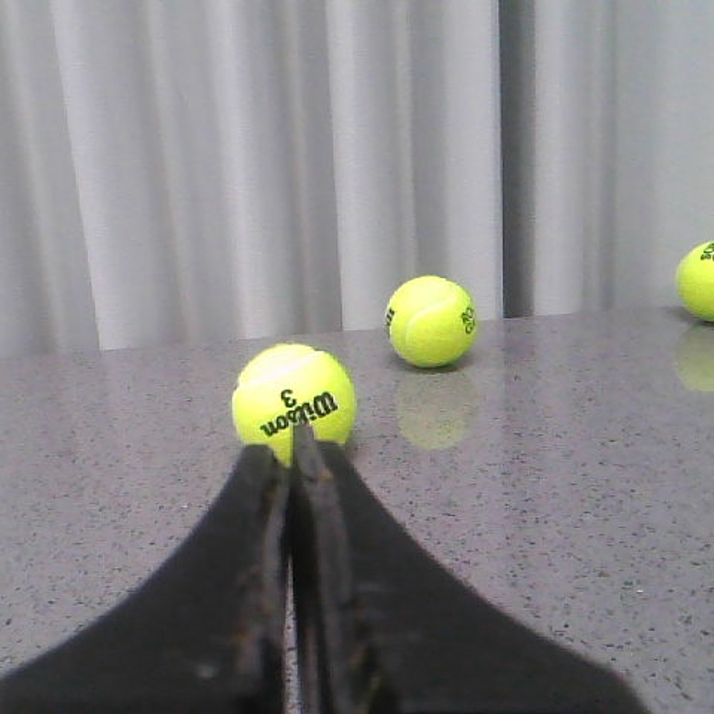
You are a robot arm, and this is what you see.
Once the picture is given a quarter turn to the left, is the yellow ball near (290, 386) positioned higher or lower than the tennis ball near (429, 313)?

lower

If the tennis ball near (429, 313) is handed over to where the yellow ball near (290, 386) sits, which way does it travel in the image, left or right?

left

